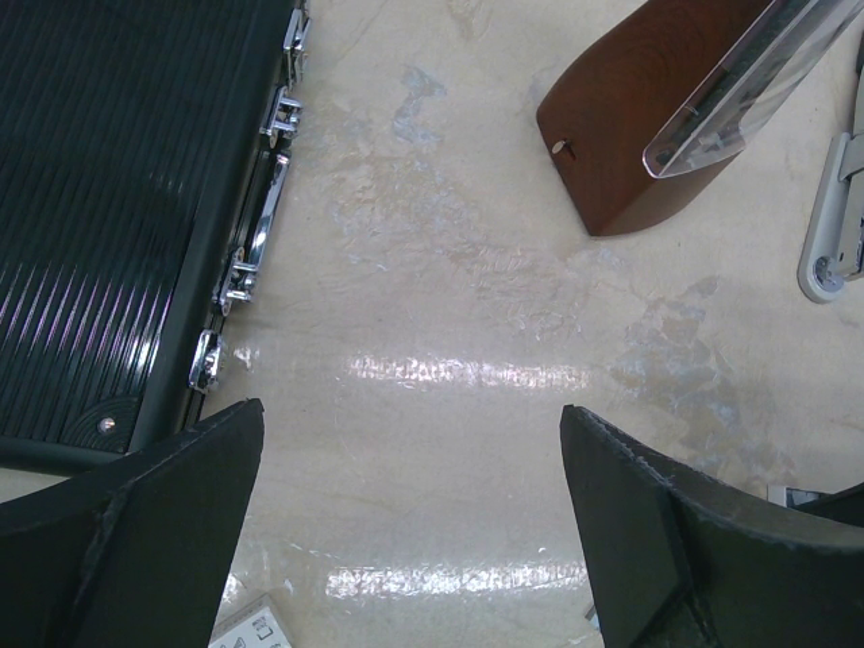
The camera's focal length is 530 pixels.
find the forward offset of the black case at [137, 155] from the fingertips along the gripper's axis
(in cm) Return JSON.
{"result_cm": 14.0}
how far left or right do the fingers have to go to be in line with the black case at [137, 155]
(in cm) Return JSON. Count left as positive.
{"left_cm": 13.1}
